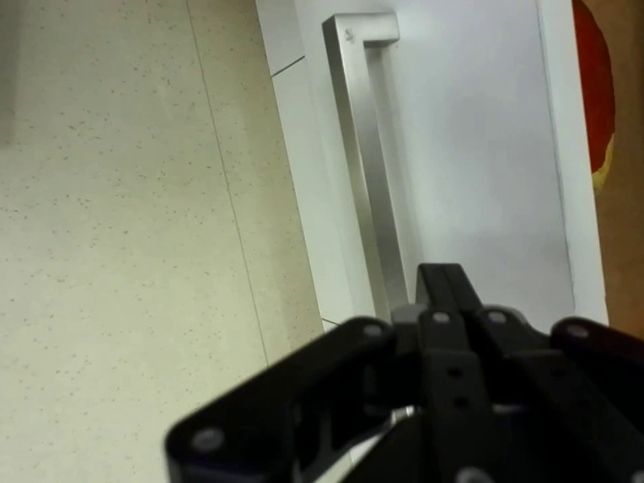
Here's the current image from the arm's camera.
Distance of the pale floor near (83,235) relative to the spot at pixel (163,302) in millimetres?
about 174 mm
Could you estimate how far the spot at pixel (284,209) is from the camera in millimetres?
about 1005 mm
